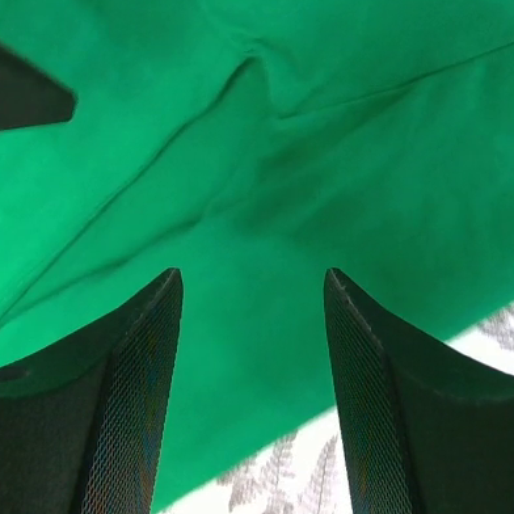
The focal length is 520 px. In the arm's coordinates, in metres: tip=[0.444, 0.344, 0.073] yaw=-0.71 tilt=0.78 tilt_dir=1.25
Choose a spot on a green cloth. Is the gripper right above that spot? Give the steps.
Green cloth: at (411, 91)
Spot straight below the gripper: (300, 244)
Offset right in the image ≈ 0.039 m
Offset up in the image ≈ 0.056 m
Image right, in the arm's axes = (cos(yaw), sin(yaw)) = (cos(-0.71), sin(-0.71)) = (0.758, -0.652)
Image up, in the arm's axes = (-sin(yaw), cos(yaw)) = (0.652, 0.758)
Move = offset right · image right + offset up · image up = 0.039 · (0.758, -0.652) + 0.056 · (0.652, 0.758) = (0.066, 0.017) m
Goal = tip + move = (0.444, 0.344) + (0.066, 0.017) = (0.510, 0.361) m
Length of the move = √(0.066² + 0.017²) = 0.068 m
Lined up (within 0.02 m)? 0.068 ≥ 0.02, so no
